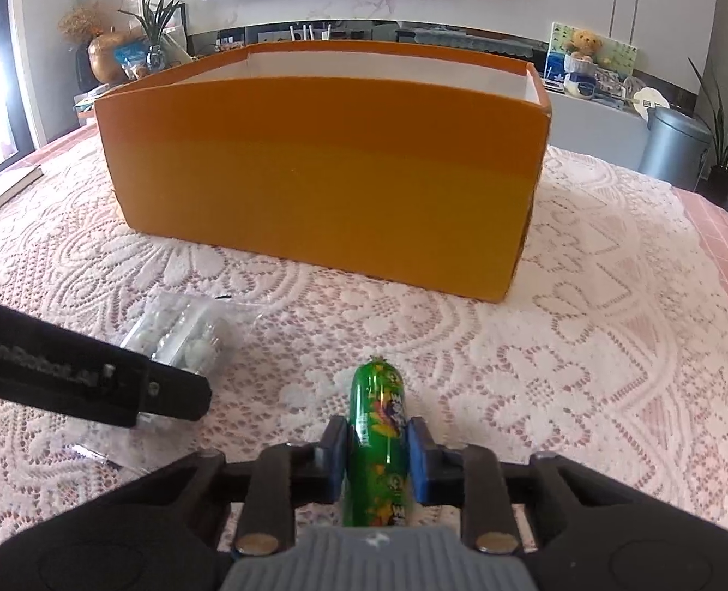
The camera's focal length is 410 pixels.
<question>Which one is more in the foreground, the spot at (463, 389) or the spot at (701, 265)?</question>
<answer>the spot at (463, 389)</answer>
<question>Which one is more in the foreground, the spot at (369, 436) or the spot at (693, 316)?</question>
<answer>the spot at (369, 436)</answer>
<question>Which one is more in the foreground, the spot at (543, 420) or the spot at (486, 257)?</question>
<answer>the spot at (543, 420)</answer>
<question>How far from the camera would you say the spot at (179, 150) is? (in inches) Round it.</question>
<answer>9 inches</answer>
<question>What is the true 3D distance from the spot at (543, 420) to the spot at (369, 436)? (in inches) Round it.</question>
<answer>4 inches</answer>
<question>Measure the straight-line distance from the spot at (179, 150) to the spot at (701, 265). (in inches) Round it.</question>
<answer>17 inches</answer>
